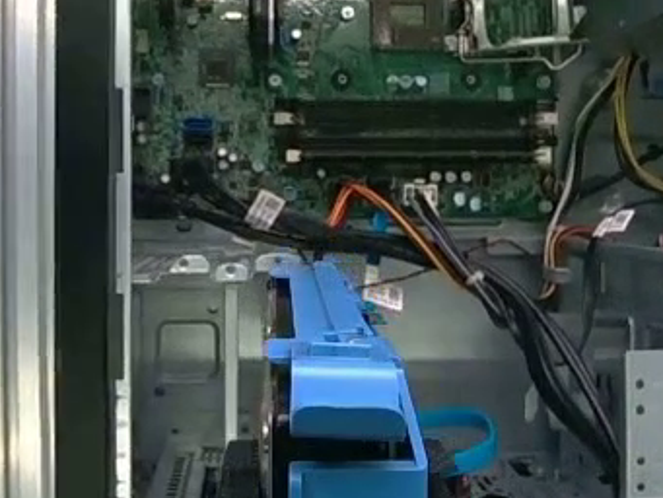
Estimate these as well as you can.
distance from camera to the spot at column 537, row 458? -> 18.9 in
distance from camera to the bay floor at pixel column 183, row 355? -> 17.8 in
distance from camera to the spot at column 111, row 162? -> 10.9 in
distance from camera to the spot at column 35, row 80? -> 17.2 in
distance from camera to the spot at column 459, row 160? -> 17.4 in
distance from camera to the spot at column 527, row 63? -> 17.7 in
